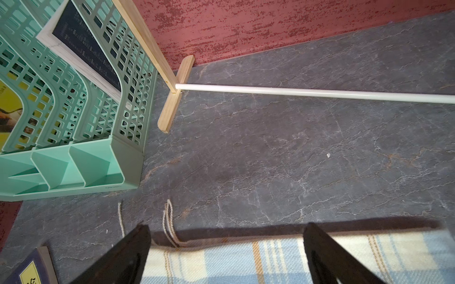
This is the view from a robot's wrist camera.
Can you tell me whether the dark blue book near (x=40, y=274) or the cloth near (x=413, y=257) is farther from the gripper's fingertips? dark blue book
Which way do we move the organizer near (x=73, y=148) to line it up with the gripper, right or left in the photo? right
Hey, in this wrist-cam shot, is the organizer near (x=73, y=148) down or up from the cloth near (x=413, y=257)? up
